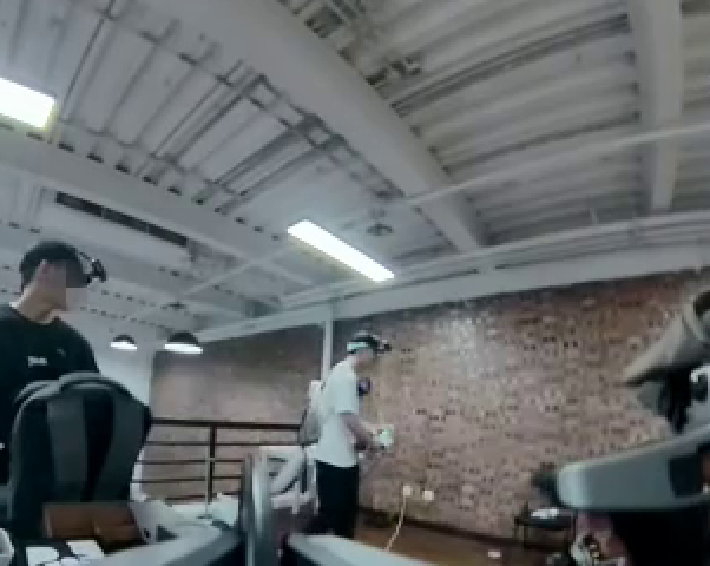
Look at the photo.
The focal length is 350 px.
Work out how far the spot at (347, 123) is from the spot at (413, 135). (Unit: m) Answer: About 0.67m.
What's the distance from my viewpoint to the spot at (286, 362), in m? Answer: About 4.62m.
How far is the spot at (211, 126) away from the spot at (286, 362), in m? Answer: About 3.19m.
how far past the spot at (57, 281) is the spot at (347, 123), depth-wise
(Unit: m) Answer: About 1.07m.
